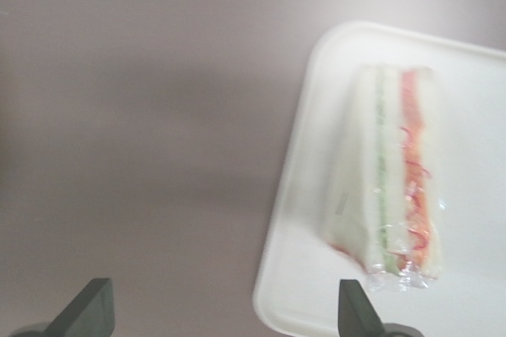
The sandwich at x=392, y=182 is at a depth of 9 inches.
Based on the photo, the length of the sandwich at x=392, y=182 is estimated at 6 inches.
